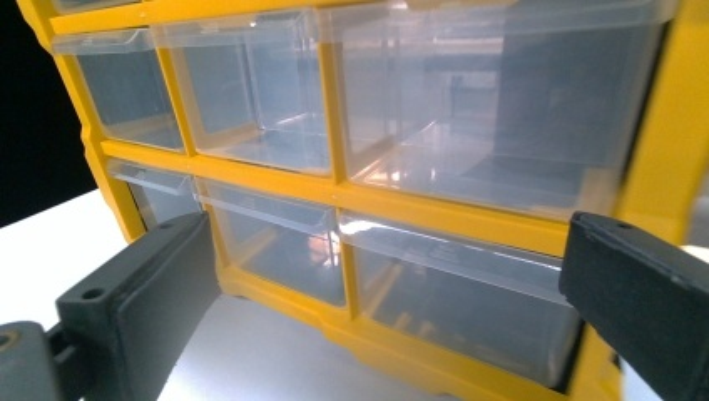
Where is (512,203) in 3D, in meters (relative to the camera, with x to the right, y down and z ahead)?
(0.063, 0.001, 0.143)

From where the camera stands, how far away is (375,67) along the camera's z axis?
0.496 ft

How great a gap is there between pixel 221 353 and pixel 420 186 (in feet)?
0.591

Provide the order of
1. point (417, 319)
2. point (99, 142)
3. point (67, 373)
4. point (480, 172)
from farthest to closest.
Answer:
point (99, 142) > point (417, 319) > point (480, 172) > point (67, 373)

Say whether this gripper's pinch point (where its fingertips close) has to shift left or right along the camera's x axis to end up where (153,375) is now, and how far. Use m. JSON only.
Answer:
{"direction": "left", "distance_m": 0.046}

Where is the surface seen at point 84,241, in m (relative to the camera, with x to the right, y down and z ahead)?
(-0.296, 0.044, 0.397)

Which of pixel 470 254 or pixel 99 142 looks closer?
pixel 470 254

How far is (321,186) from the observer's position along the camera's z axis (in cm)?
18.8

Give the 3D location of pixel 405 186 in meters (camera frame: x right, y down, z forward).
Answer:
(0.024, -0.007, 0.168)

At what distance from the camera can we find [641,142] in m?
0.109

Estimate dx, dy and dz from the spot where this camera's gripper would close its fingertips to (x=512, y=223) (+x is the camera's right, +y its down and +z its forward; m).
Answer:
(0.053, 0.000, 0.028)

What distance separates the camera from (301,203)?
0.201 metres

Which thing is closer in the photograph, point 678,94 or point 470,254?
point 678,94

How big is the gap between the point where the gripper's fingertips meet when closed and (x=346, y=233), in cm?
7.6

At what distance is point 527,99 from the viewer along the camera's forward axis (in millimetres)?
128

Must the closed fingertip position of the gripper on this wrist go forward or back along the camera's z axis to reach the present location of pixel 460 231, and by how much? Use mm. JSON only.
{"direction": "forward", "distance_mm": 41}

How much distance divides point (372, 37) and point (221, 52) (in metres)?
0.098

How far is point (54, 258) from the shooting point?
0.372 metres

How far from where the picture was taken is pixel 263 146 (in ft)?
0.683

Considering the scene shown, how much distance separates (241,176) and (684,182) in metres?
0.203

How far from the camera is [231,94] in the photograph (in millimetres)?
205

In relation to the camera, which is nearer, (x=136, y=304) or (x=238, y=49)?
(x=136, y=304)

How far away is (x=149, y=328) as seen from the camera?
0.065 metres

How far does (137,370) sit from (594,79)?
144 mm

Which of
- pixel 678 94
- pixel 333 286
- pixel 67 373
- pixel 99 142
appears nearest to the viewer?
pixel 67 373

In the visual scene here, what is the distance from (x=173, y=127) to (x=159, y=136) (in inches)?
0.91

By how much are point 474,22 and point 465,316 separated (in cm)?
14.1
